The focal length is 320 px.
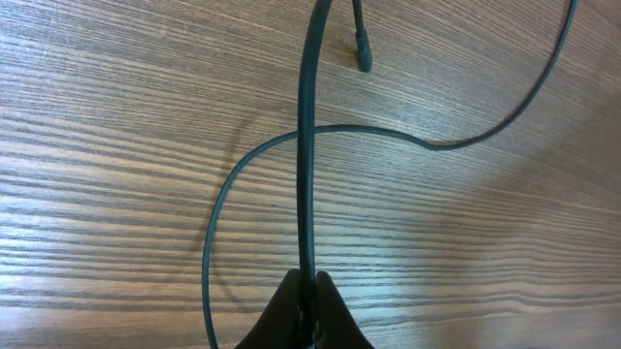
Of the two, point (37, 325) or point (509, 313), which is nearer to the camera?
point (37, 325)

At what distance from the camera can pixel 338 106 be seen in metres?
0.211

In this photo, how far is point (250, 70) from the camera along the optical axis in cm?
18.4

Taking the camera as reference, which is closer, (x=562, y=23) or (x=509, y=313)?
(x=562, y=23)

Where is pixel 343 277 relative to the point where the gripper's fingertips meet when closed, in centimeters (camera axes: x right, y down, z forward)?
(2.8, 5.1, 16.4)

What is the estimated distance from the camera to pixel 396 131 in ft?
0.767

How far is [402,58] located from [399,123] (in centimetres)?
4.5

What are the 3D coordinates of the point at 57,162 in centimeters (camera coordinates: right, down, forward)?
(-13.2, -0.7, 16.3)

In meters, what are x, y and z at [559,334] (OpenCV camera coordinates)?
(0.350, 0.225, 0.439)

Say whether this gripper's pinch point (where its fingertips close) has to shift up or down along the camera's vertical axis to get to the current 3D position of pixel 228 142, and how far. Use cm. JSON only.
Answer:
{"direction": "up", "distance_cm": 5.4}

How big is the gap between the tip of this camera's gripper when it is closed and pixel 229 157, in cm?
12.0

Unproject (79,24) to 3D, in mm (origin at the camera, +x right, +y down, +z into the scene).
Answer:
(-111, -72, 149)

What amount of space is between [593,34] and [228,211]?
1.147 ft

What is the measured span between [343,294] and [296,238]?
0.242 feet

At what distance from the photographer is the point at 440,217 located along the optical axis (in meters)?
0.279

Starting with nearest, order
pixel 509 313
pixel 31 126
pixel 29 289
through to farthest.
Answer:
1. pixel 31 126
2. pixel 29 289
3. pixel 509 313

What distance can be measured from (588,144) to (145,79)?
0.412 metres

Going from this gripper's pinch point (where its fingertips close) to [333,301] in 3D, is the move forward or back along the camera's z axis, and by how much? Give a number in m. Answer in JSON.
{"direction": "back", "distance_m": 0.023}

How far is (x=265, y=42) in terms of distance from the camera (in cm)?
18.2

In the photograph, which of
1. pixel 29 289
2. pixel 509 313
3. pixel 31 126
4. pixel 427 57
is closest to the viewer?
pixel 31 126

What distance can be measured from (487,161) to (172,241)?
0.264m

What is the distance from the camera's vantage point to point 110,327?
0.200 meters

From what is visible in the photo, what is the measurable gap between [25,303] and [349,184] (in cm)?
21.0

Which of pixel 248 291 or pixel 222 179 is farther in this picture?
pixel 248 291

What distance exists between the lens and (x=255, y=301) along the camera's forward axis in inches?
9.23

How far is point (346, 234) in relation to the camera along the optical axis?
0.808 ft

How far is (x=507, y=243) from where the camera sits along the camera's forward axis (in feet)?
1.076
